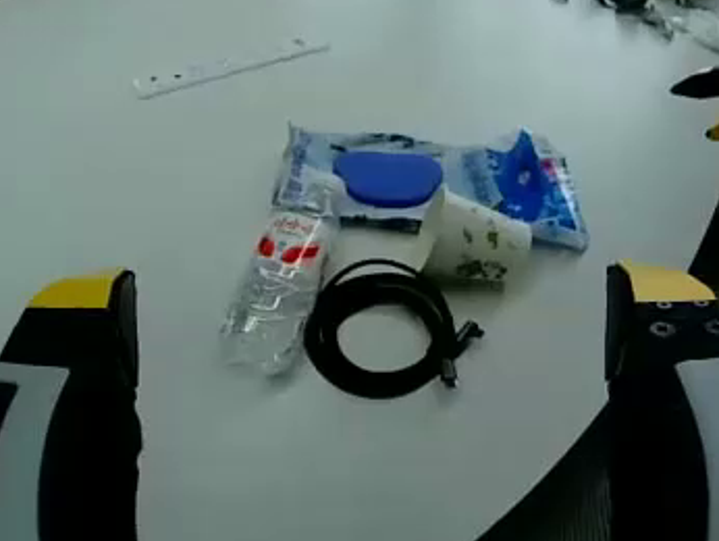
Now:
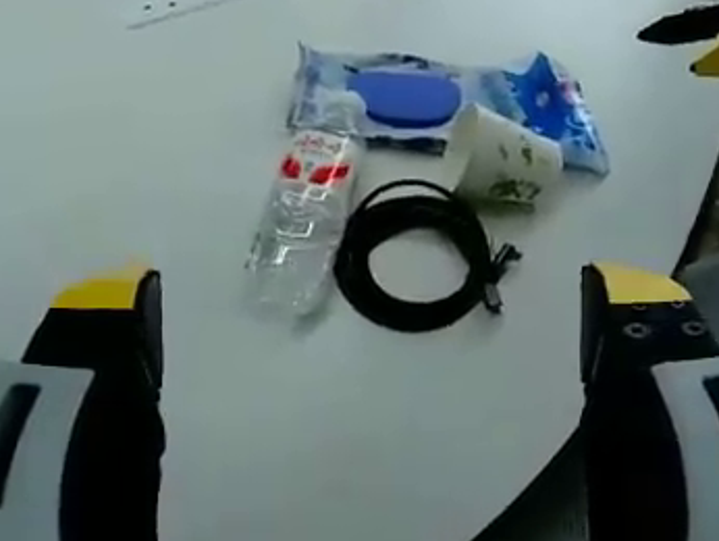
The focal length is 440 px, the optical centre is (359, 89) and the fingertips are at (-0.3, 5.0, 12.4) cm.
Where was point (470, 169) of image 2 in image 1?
[435, 252]
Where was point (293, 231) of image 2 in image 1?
[262, 304]
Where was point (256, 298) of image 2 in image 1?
[230, 358]
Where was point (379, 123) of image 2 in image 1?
[359, 203]
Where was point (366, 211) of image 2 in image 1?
[336, 286]
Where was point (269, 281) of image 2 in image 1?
[240, 345]
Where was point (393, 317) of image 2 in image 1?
[357, 384]
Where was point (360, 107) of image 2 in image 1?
[339, 188]
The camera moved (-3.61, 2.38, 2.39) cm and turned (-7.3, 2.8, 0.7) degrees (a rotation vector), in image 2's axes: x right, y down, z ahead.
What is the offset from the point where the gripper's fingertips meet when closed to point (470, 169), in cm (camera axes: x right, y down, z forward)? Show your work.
Match in image 1: (435, 252)
Lens distortion: small
With the camera's turn undone = (435, 252) rotated by (7.3, -2.8, -0.7) degrees = (412, 189)
Disparity in x = 412 - 470 = -58 px
Pixels from centre = 412 - 359 = 53 px
Depth = (focal length * move right - pixels from centre * move ahead) / disparity = (440 * (-3.61) - 53 * 2.39) / (-58) = (-1588.4 - 126.67) / (-58) = -1715.07 / (-58) = 29.6 cm
Right of the camera: about 7.8 cm
Down from the camera: about 5.6 cm
From the fingertips = (right, down, depth) - fingertips = (7.8, 5.6, 29.6) - (-0.3, 5.0, 12.4) = (8.1, 0.6, 17.2) cm
Between the fingers? no
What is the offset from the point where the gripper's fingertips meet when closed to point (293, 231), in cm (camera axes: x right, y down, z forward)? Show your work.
Match in image 1: (262, 304)
Lens distortion: too large to triangulate
Depth: about 26.2 cm
Right of the camera: about -4.1 cm
Down from the camera: about 8.8 cm
From the fingertips = (right, down, depth) - fingertips = (-4.1, 8.8, 26.2) - (-0.3, 5.0, 12.4) = (-3.8, 3.8, 13.8) cm
Between the fingers? no
